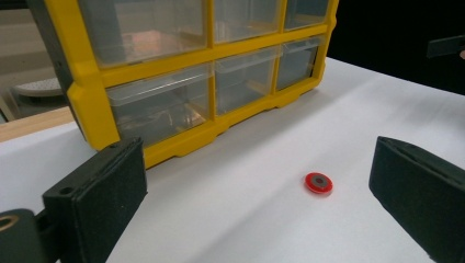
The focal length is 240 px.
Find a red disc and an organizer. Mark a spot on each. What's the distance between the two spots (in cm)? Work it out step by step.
Red disc: pixel (318, 183), depth ≈ 25.5 cm
Organizer: pixel (173, 67), depth ≈ 23.7 cm
Difference across the image ≈ 19.3 cm
Depth difference = 25.5 - 23.7 = 1.8 cm
Distance = sqrt(difference across the image^2 + depth difference^2) = sqrt(19.3^2 + 1.8^2) = 19.4 cm
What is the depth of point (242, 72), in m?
0.32
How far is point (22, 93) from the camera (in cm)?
147.8
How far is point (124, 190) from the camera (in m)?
0.08
